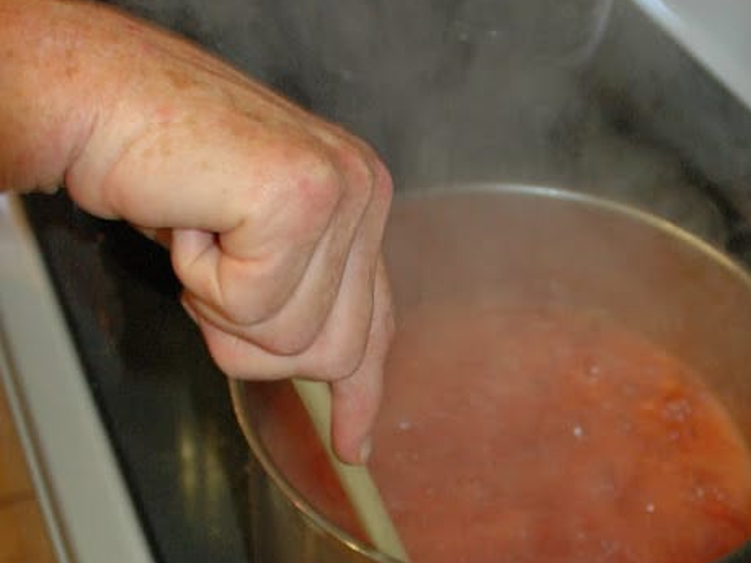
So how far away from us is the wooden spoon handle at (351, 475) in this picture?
around 30.6 in
